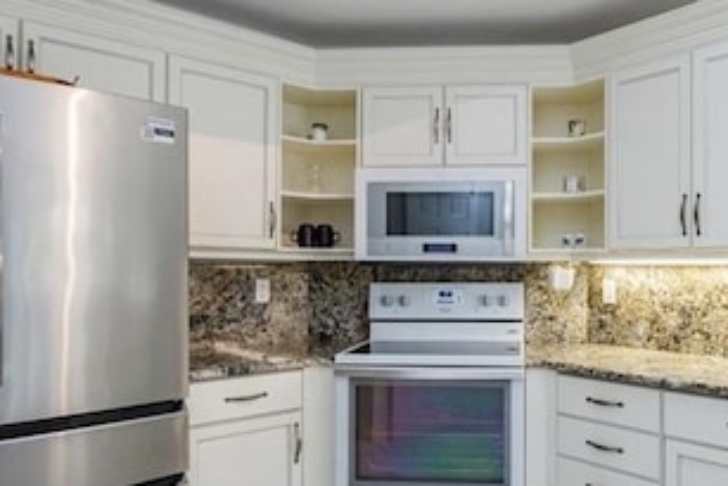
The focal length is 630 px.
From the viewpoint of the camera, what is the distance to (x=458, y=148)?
114 inches

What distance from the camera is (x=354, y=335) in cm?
327

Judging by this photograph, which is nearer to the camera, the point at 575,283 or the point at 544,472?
the point at 544,472

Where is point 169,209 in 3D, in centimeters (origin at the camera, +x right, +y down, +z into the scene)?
(-61, -10, 227)

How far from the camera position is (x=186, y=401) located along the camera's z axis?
7.56 feet

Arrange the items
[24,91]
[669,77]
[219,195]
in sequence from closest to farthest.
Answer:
[24,91] → [669,77] → [219,195]

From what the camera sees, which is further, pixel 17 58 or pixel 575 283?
pixel 575 283

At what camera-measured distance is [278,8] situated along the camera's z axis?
3026 mm

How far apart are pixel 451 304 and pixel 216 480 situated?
1267 mm

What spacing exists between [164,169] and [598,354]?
6.04ft

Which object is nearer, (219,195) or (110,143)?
(110,143)

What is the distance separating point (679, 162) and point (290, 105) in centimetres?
195

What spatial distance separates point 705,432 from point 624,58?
1577mm

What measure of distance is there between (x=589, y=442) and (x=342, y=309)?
1450 mm

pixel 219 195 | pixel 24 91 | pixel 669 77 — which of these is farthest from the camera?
pixel 219 195

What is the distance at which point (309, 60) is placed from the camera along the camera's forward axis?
10.3 ft

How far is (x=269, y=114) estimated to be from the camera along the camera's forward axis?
3.00m

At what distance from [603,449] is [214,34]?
2313 millimetres

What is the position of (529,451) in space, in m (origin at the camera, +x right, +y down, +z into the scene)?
(0.70, 0.87, 2.49)

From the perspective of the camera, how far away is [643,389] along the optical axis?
2.12 m

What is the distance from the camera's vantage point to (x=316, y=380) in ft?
9.07

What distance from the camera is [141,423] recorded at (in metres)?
2.18

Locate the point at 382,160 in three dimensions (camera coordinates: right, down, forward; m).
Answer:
(0.12, -0.37, 3.00)
